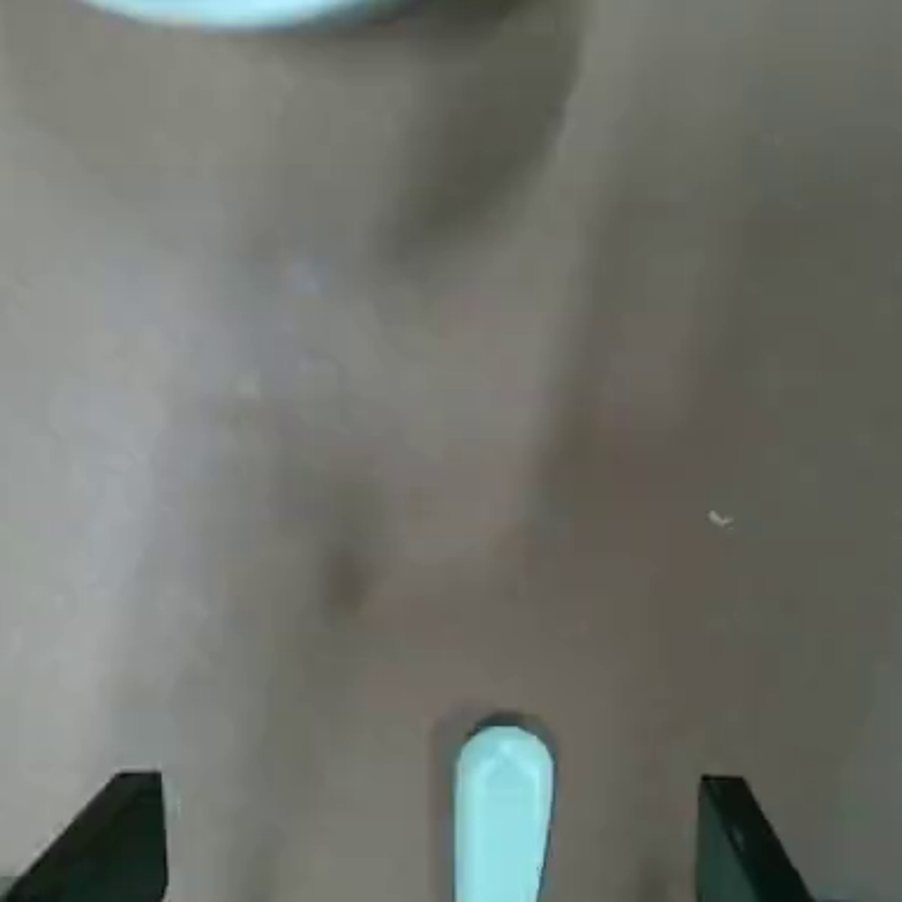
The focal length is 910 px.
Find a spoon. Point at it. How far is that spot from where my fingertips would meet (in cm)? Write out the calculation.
Where the fingertips would meet: at (436, 790), depth ≈ 15.6 cm
Spoon: at (500, 882), depth ≈ 20.8 cm
Ahead = object depth − fingertip depth = 20.8 − 15.6 = 5.2 cm
Right of the fingertips ≈ 1.2 cm
Down from the fingertips ≈ 3.8 cm
Total distance = √(ahead² + right² + down²) = √(5.2² + 1.2² + 3.8²) = 6.6 cm
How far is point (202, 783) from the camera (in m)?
0.209
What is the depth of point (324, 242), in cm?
18.7
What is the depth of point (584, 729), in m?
0.206
